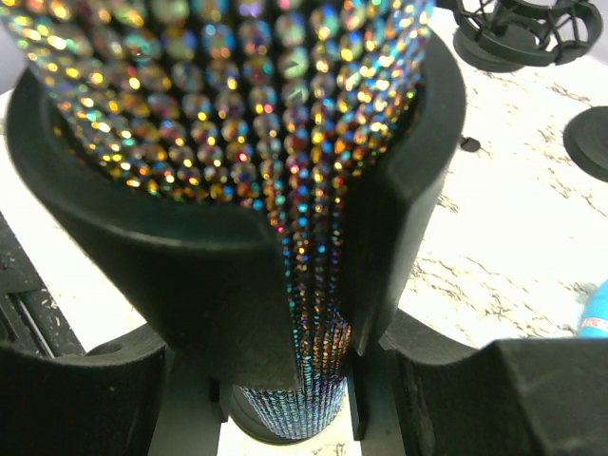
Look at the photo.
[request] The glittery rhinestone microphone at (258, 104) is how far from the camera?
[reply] 1.8 inches.
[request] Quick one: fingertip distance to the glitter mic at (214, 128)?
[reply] 4.3 inches.
